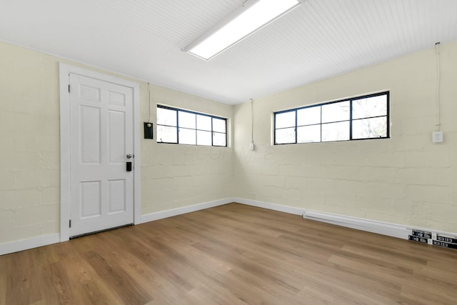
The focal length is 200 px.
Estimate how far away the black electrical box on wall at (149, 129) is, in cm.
355.9
